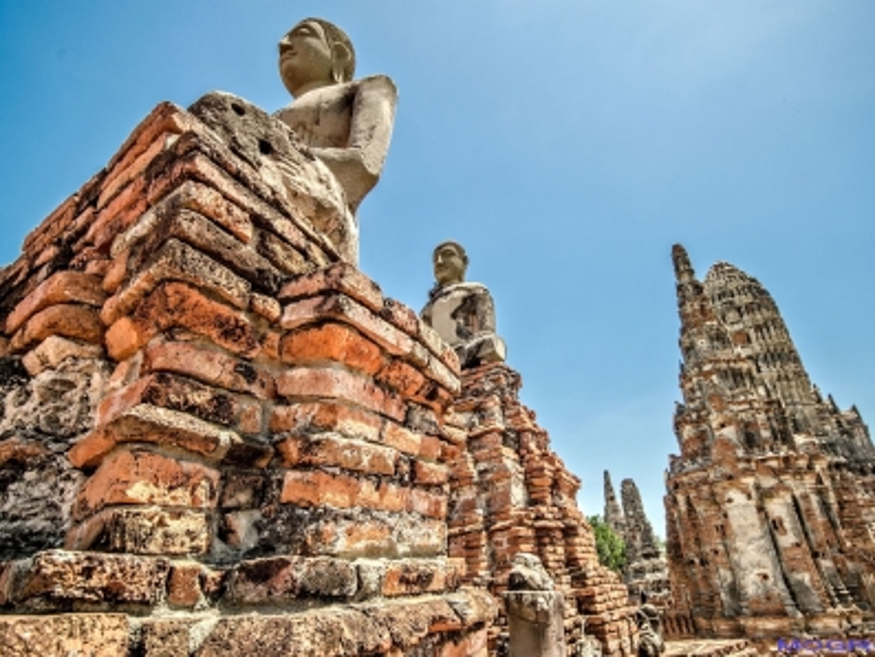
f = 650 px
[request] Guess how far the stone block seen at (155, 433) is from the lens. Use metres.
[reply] Around 1.232 m
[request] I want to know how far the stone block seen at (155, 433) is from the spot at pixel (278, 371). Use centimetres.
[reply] Around 31.7 cm
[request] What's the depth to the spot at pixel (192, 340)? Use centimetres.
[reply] Around 135.2 cm
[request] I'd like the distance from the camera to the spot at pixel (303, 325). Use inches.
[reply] Around 58.3 in
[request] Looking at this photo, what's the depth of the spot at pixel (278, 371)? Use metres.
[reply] Around 1.488 m
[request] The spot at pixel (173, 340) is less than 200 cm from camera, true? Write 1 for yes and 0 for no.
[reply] 1
